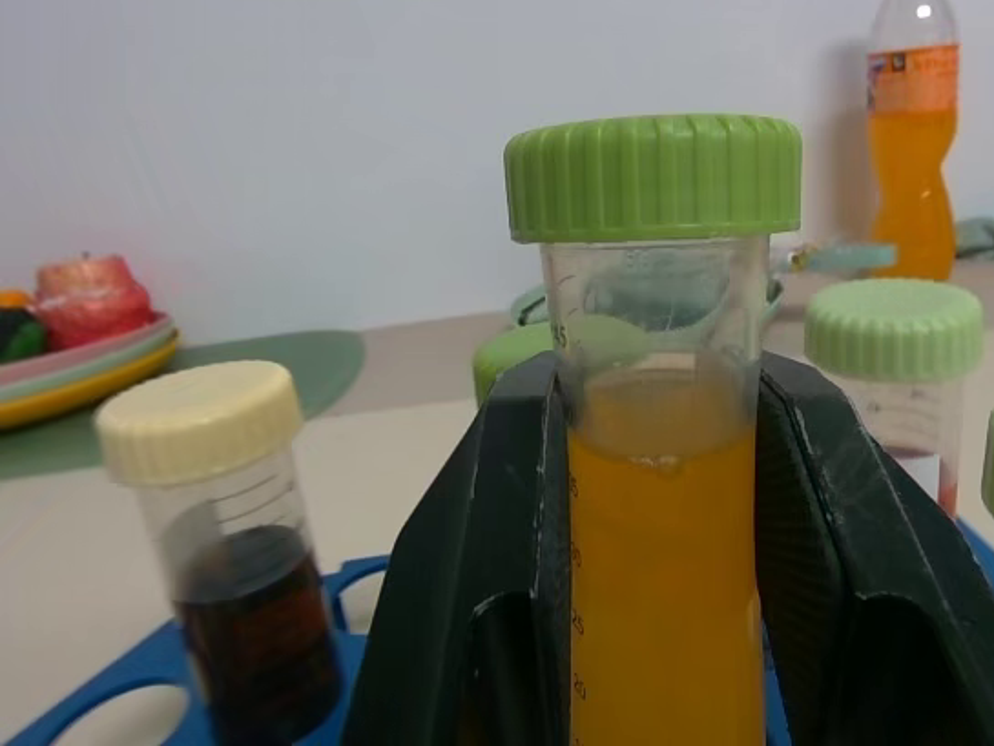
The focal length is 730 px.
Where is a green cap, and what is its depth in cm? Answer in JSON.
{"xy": [686, 176], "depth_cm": 7.2}
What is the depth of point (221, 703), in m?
0.147
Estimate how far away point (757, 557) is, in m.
0.086
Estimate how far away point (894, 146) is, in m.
0.514
